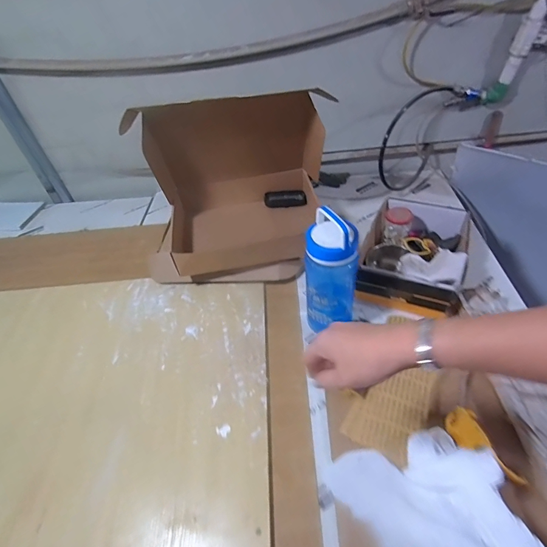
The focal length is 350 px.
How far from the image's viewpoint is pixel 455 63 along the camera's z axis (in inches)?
39.47

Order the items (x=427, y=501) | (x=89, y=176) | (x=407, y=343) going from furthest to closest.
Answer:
(x=89, y=176) > (x=427, y=501) > (x=407, y=343)

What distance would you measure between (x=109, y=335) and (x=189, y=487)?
40.8 centimetres

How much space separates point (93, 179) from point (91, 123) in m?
0.229

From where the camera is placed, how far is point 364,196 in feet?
3.825

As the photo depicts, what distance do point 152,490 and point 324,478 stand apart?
0.933 feet

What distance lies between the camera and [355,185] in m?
1.220

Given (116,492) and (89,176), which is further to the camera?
(89,176)

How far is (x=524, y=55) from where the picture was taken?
0.950 m

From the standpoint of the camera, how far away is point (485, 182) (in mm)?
1129

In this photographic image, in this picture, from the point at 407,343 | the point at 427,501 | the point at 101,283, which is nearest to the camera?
the point at 407,343

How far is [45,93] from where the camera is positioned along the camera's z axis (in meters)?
1.029

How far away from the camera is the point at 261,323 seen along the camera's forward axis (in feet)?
2.624

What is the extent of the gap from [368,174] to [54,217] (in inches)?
44.33

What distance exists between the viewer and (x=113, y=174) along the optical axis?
47.80 inches

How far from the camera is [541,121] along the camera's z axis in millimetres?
1068

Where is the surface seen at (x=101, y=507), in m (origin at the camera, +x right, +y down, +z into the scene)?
(-0.281, 0.382, 0.568)

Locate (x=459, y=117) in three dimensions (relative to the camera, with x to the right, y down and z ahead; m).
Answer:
(0.584, -0.489, 1.090)

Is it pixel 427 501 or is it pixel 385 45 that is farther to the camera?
pixel 385 45

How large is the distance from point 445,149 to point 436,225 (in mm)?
398

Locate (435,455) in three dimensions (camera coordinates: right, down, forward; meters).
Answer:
(0.255, 0.286, 0.547)

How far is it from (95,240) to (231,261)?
1.881ft
